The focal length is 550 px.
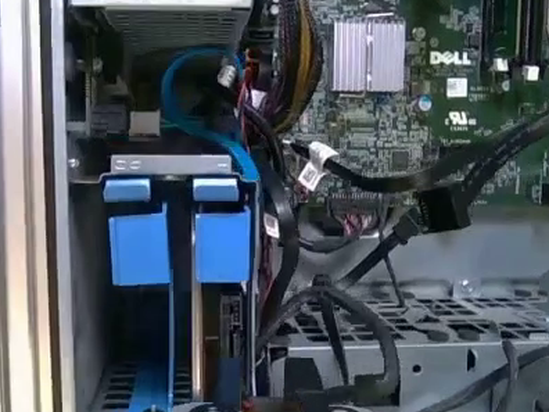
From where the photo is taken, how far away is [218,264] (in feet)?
0.668

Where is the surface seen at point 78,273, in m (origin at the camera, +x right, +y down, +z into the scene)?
(-0.075, 0.026, 0.203)

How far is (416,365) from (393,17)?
0.668ft

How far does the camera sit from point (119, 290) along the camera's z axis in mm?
325

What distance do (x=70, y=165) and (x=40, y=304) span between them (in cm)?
19.2

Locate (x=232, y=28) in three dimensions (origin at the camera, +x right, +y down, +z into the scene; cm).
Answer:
(-1.7, -7.0, 21.4)

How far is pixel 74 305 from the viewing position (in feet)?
0.617

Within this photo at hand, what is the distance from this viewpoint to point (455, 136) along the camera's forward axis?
14.10 inches

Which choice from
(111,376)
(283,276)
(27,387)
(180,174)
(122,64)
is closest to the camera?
(180,174)

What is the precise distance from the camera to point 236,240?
204 mm

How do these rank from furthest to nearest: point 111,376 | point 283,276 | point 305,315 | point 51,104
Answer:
1. point 305,315
2. point 111,376
3. point 283,276
4. point 51,104

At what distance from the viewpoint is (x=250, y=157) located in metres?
0.250

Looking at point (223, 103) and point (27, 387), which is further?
point (27, 387)

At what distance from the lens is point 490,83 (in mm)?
357

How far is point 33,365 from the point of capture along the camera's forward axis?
348mm

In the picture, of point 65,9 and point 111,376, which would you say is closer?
point 65,9

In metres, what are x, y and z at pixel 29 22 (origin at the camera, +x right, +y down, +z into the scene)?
(-0.154, -0.115, 0.330)

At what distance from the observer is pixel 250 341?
0.712 ft

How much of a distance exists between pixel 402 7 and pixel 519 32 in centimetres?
6.8

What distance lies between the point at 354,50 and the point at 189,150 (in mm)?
140

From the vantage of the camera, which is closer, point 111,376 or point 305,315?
point 111,376

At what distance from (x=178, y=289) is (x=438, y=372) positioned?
0.145 meters

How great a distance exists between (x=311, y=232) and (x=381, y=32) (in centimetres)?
12.8
